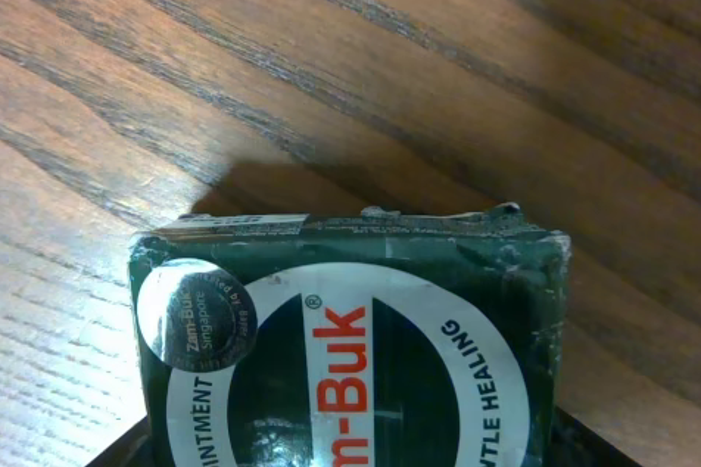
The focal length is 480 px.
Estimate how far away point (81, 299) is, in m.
0.097
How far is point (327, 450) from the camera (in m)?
0.072
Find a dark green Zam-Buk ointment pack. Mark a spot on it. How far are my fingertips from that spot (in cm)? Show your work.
Where the fingertips would meet: pixel (333, 437), depth ≈ 9.5 cm
Dark green Zam-Buk ointment pack: pixel (349, 336), depth ≈ 6.7 cm
Ahead = object depth − fingertip depth = 6.7 − 9.5 = -2.8 cm
Right of the fingertips ≈ 0.2 cm
Down from the fingertips ≈ -2.4 cm
Total distance = √(ahead² + right² + down²) = √((-2.8)² + 0.2² + (-2.4)²) = 3.7 cm
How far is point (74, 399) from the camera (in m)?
0.103
